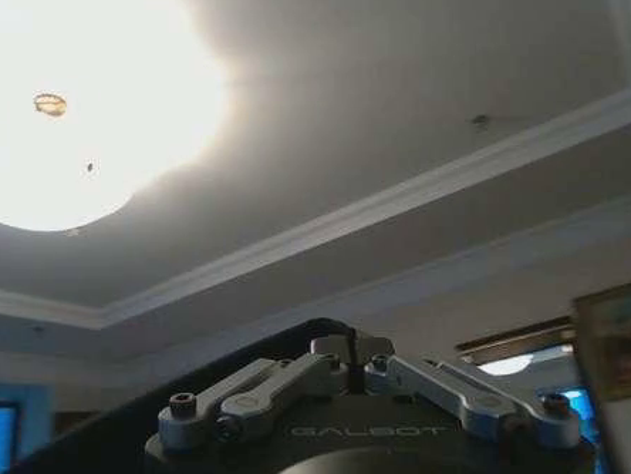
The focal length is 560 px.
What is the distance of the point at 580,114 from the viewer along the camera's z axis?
2.215 meters

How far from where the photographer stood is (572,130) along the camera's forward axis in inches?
88.60

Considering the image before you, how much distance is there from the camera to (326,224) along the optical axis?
9.276 feet

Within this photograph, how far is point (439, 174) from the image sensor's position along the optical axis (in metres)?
2.516

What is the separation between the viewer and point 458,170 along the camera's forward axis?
97.70 inches

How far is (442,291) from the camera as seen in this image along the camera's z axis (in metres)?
3.261

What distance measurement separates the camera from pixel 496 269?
313.3 cm
